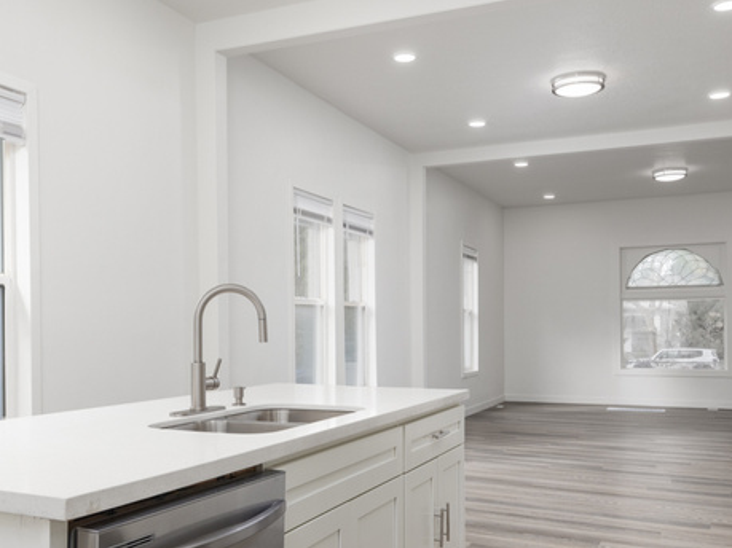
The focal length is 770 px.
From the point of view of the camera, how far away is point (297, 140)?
5.73 m

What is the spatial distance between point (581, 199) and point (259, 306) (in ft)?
30.2

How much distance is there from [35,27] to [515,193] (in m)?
7.56

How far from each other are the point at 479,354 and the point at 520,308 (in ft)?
5.36

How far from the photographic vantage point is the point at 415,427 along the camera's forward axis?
2.66 meters

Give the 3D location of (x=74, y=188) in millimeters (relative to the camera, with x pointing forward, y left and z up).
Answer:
(3554, 1379, 395)

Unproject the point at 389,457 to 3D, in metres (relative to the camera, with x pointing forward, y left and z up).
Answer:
(2.41, -0.07, -0.59)

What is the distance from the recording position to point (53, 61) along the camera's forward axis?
3.50 meters

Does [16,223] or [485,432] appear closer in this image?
[16,223]

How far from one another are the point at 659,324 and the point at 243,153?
24.8 ft

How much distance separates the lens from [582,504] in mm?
4833

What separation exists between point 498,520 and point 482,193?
6279 millimetres

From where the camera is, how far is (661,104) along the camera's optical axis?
21.2 feet

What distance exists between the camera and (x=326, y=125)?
6207 mm

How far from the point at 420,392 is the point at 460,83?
337 centimetres

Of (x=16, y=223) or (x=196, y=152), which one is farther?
(x=196, y=152)

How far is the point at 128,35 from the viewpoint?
4.02 m

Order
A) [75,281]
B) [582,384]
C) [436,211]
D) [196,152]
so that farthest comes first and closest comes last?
[582,384], [436,211], [196,152], [75,281]

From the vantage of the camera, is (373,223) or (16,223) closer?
(16,223)

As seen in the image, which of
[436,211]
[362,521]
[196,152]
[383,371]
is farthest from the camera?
[436,211]

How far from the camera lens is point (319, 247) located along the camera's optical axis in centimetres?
622

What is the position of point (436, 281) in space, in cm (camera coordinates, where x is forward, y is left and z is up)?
(837, -74, -10)

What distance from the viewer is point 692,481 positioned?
5543mm
